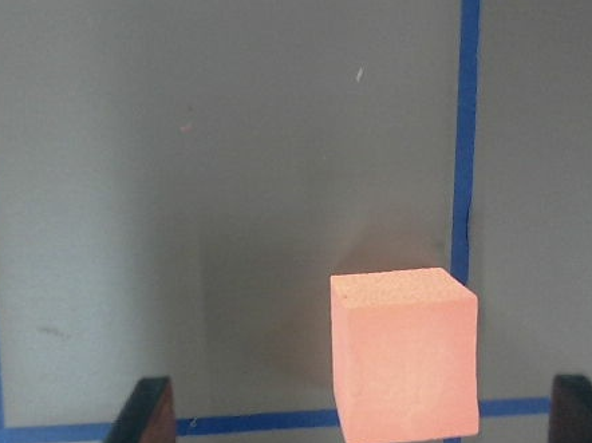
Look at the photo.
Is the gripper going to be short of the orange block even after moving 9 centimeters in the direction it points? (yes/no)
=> Yes
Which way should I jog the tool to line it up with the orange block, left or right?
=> right
